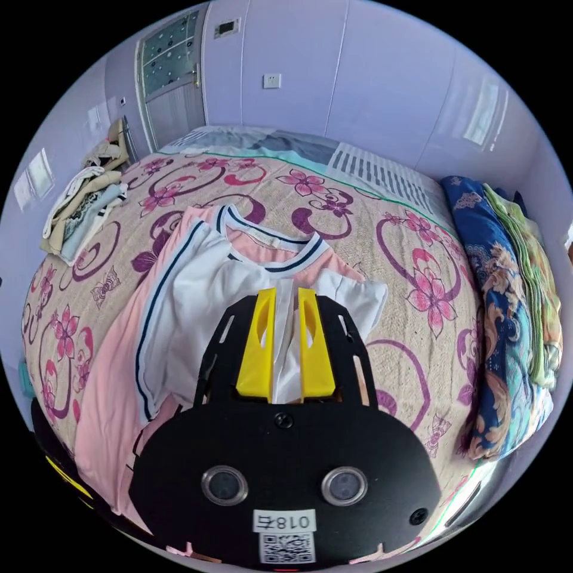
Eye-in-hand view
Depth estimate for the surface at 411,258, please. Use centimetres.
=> 28.2 cm.
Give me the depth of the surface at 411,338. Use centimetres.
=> 20.9 cm.
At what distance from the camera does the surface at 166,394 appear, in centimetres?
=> 14.9 cm.
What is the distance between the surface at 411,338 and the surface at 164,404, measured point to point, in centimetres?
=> 34.9 cm.
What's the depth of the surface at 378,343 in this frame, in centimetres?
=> 20.3 cm.
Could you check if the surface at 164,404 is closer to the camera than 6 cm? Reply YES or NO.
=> NO.
